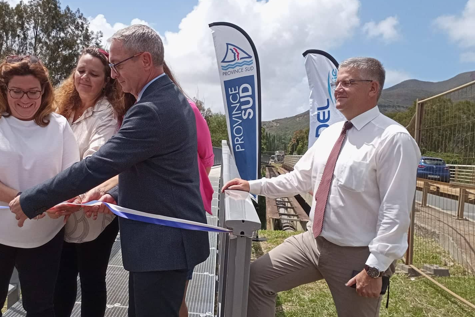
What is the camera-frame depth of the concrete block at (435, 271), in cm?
590.6
